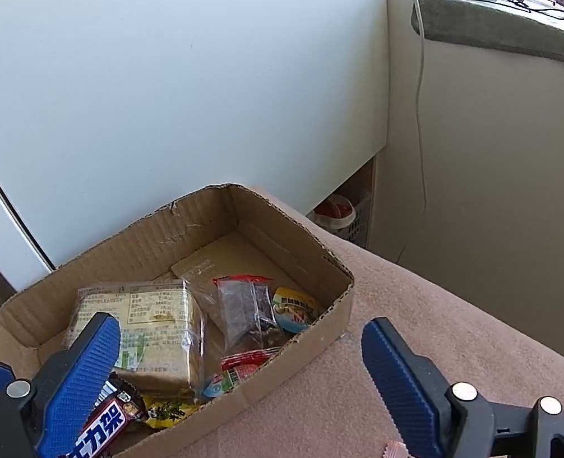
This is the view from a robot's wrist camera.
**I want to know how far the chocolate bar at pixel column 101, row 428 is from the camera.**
roughly 16.9 cm

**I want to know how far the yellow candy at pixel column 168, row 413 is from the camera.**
roughly 20.5 cm

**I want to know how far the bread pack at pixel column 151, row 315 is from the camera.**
roughly 23.0 cm

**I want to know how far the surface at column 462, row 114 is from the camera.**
roughly 51.1 cm

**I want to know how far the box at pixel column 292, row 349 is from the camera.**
roughly 19.7 cm

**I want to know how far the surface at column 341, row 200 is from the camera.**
roughly 75.1 cm

